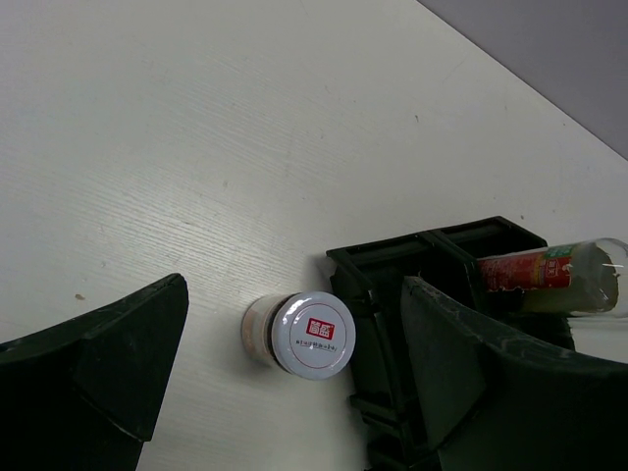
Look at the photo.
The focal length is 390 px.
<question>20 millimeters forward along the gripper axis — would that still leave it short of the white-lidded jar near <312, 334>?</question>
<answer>Yes</answer>
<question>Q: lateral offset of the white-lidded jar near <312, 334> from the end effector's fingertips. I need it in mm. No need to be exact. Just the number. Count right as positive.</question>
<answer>9</answer>
